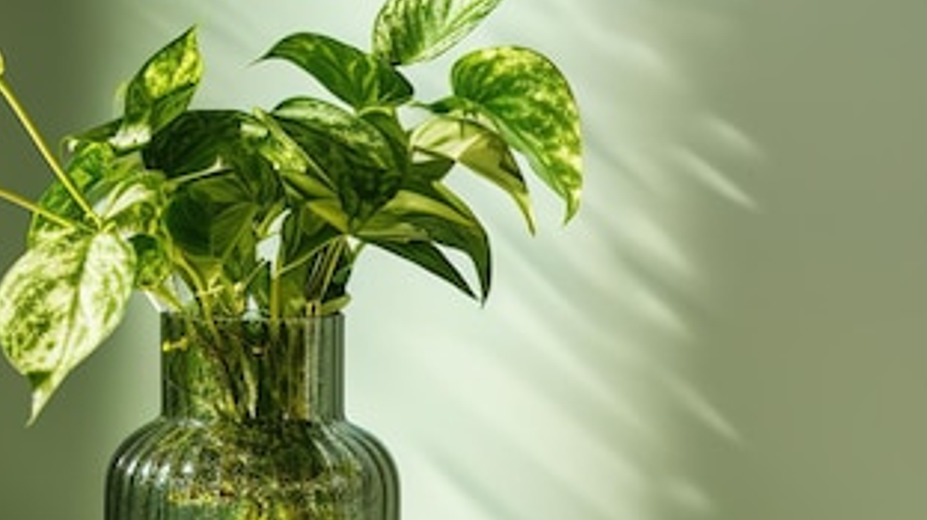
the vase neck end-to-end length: 0.08 m
